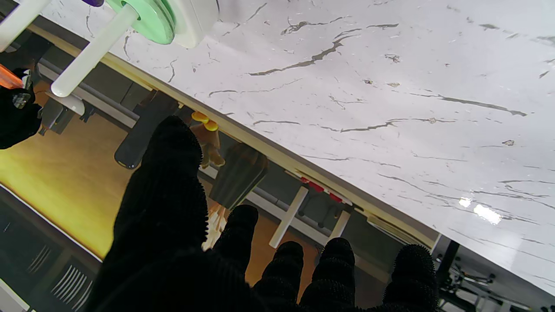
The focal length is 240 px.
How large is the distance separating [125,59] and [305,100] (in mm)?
454

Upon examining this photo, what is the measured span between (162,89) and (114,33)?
0.634 m

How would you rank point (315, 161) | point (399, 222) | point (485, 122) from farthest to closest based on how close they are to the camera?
1. point (399, 222)
2. point (315, 161)
3. point (485, 122)

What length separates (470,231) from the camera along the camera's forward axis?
11.23 inches

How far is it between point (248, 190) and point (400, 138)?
50.8 centimetres

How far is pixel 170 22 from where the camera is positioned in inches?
6.21

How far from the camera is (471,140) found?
6.30 inches

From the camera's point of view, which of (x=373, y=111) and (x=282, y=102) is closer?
(x=373, y=111)

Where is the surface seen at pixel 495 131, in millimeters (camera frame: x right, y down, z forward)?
(140, -20, 144)

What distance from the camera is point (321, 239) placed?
0.634 meters

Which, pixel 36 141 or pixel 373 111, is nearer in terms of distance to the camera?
pixel 373 111

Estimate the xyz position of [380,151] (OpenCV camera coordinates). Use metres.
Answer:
(0.113, -0.012, 0.240)

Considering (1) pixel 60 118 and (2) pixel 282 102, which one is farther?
(1) pixel 60 118

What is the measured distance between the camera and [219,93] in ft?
1.166

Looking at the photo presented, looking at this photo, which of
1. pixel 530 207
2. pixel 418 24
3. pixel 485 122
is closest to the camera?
pixel 418 24

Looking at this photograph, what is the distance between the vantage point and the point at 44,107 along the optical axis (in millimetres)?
748

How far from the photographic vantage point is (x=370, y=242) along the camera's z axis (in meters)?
0.632

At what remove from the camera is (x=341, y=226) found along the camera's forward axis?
25.06 inches

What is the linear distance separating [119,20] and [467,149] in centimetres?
25.7

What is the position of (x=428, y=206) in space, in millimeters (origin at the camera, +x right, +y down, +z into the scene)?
(197, 52, 289)

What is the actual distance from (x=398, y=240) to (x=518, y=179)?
0.536m

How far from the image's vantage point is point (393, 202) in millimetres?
346

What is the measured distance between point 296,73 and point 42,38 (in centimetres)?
104.2
